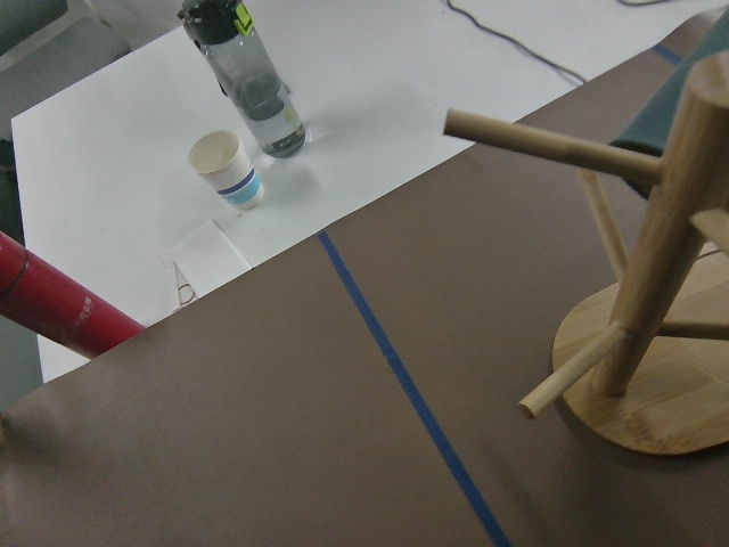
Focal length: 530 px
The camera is 411 millimetres above the table.
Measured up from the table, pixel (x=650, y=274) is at 191 millimetres.
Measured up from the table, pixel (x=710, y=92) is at 288 millimetres.
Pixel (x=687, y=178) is 256 millimetres above the table.
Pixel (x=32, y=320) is 44 millimetres above the table.
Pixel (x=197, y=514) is 0 millimetres above the table.
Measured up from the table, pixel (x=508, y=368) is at 0 millimetres.
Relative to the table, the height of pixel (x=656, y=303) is 167 millimetres.
